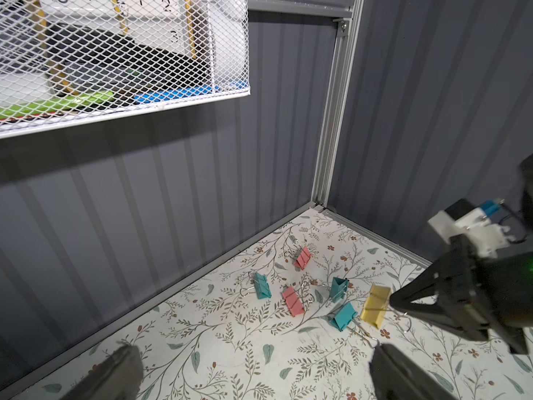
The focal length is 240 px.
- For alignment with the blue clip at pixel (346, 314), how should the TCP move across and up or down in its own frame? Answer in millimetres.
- 170 mm right, 259 mm down.
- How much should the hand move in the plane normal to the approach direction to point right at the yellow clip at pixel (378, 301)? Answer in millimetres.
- 169 mm right, 155 mm down.
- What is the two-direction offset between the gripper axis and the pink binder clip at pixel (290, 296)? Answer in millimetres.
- 74 mm right, 256 mm down.
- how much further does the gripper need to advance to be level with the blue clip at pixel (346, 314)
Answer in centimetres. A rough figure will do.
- Approx. 26 cm.
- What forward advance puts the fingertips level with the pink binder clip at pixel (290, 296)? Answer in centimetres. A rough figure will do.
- Approx. 30 cm.
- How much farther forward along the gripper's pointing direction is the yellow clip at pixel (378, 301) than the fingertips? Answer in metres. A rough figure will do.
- Approx. 0.19 m.
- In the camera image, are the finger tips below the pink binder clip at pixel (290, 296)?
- Yes.
